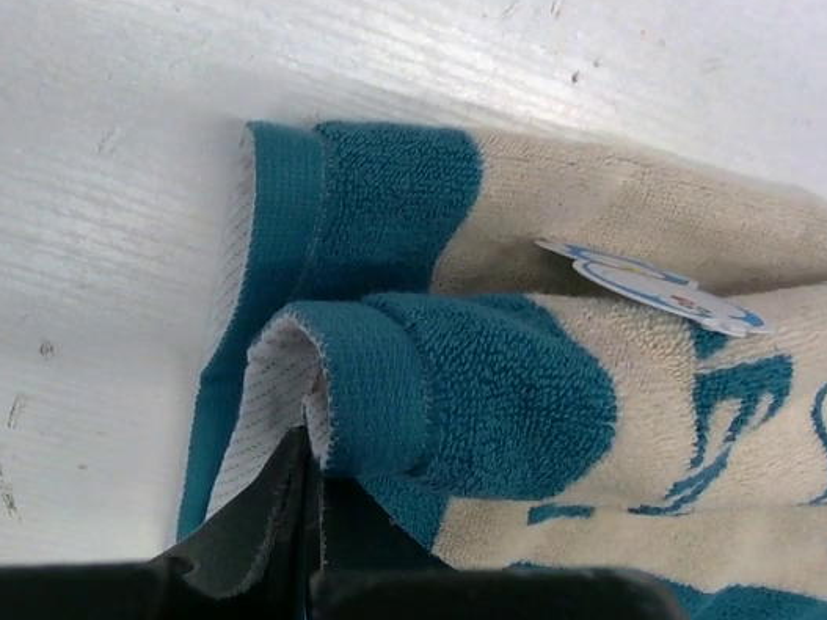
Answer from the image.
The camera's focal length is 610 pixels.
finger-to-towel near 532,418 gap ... 2.0 inches
